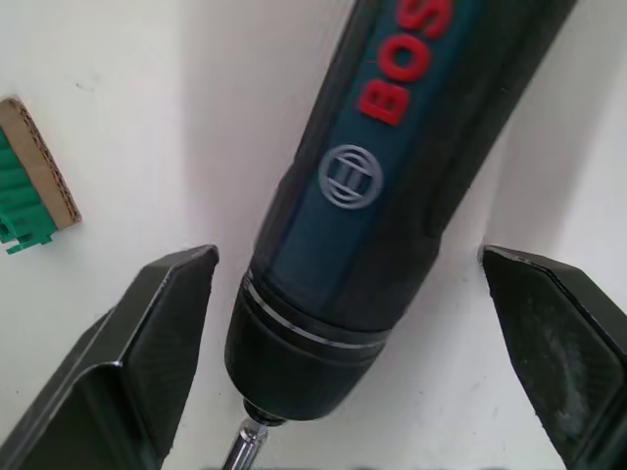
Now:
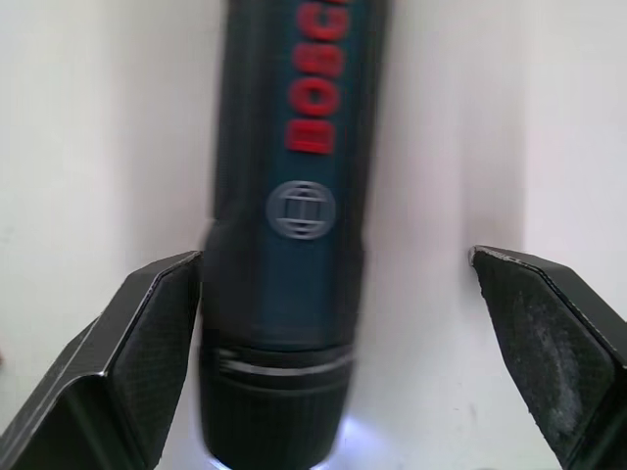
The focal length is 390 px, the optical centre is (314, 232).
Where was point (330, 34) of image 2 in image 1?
moved
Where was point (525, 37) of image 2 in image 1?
out of view
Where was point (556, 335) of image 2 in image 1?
on the gripper
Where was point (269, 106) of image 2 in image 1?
moved
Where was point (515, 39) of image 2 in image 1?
out of view
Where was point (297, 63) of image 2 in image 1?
moved
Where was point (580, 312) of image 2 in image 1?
on the gripper
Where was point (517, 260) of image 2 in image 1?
on the gripper
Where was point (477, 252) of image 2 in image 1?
on the gripper
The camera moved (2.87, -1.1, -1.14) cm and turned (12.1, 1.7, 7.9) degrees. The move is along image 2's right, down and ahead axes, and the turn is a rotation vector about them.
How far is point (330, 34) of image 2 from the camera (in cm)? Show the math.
Match in image 1: it moved, so can't triangulate
Depth by eye ≈ 7.3 cm
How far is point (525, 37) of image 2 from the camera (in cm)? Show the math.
Match in image 1: out of view, so can't triangulate
Depth by eye ≈ 10.1 cm
